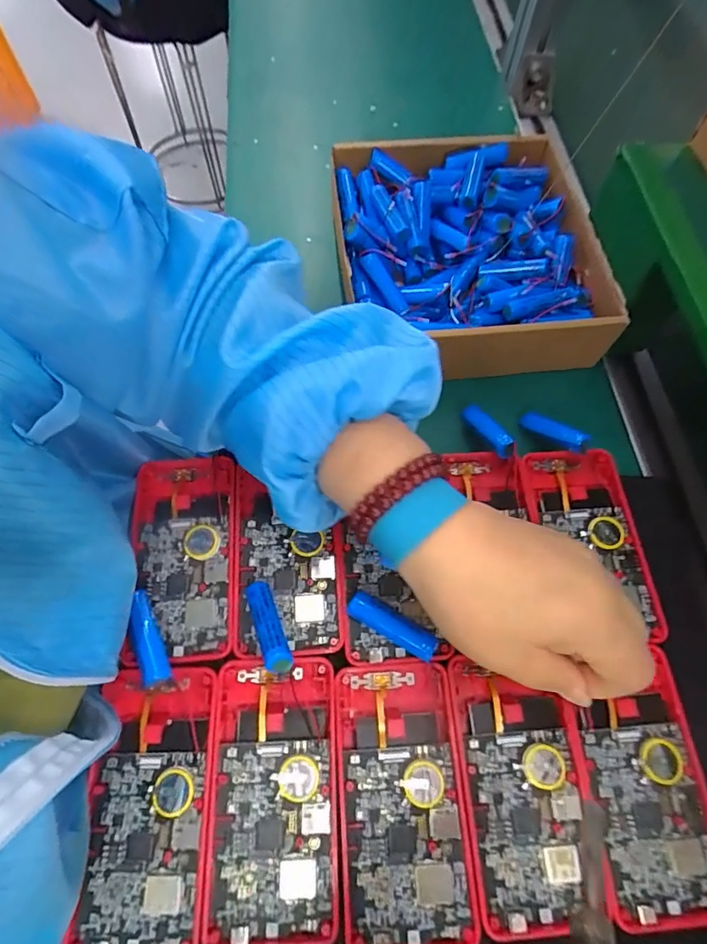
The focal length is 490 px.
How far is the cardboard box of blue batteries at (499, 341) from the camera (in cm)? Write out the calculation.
Edge pixels: (337, 272), (612, 272)
True size: about 21.6 cm
Apparent size = 612 - 337 = 275 px
Distance = focal length * true size / apparent size = 490 * 21.6 / 275 = 38.5 cm
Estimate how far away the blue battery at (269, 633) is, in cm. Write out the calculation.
Edge pixels: (252, 582), (282, 674)
True size: about 5.2 cm
Apparent size = sqrt((282 - 252)^2 + (674 - 582)^2) = 97 px
Distance = focal length * true size / apparent size = 490 * 5.2 / 97 = 26.3 cm
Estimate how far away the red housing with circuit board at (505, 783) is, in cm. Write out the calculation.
Edge pixels: (464, 657), (500, 943)
True size: about 15.0 cm
Apparent size = sqrt((500 - 464)^2 + (943 - 657)^2) = 288 px
Distance = focal length * true size / apparent size = 490 * 15.0 / 288 = 25.5 cm
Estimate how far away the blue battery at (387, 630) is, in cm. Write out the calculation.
Edge pixels: (349, 600), (436, 653)
True size: about 5.7 cm
Apparent size = sqrt((436 - 349)^2 + (653 - 600)^2) = 102 px
Distance = focal length * true size / apparent size = 490 * 5.7 / 102 = 27.4 cm
